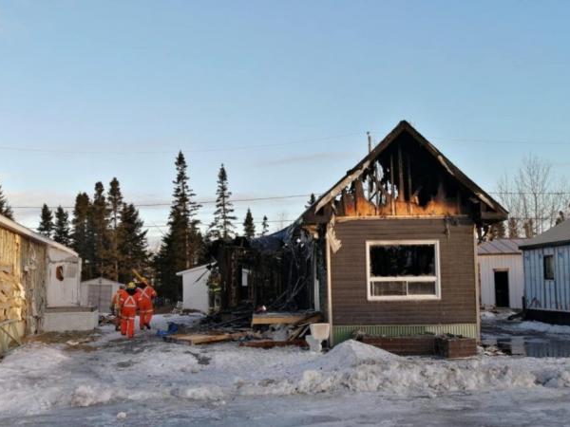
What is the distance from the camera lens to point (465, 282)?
16542 millimetres

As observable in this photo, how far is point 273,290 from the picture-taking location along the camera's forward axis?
24.0 meters

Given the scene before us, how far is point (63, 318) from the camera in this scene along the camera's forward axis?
78.9 ft

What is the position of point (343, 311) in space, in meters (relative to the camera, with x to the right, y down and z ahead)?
(1.46, 2.46, 16.49)

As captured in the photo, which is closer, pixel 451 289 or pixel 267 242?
pixel 451 289

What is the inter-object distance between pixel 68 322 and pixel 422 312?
13648mm

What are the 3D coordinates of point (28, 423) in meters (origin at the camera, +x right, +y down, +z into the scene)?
(-3.35, 2.76, 8.71)

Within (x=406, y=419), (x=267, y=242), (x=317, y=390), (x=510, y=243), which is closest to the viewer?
(x=406, y=419)

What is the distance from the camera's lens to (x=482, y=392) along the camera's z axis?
34.5 feet

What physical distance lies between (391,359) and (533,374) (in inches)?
122

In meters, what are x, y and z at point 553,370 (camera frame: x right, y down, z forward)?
(4.79, 2.81, 11.69)

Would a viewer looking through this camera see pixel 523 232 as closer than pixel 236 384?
No

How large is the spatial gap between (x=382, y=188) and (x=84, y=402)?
957cm

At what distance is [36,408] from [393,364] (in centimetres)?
600

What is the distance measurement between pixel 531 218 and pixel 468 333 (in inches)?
1525

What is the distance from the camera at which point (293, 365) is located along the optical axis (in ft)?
43.7

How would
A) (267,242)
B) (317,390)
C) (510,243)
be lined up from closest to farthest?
1. (317,390)
2. (267,242)
3. (510,243)

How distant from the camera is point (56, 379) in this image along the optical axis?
39.9ft

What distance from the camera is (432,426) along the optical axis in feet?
27.1

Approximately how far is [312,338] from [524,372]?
585cm

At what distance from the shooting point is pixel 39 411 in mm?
9489

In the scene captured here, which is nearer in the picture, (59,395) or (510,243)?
(59,395)

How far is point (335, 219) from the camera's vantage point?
54.5 feet
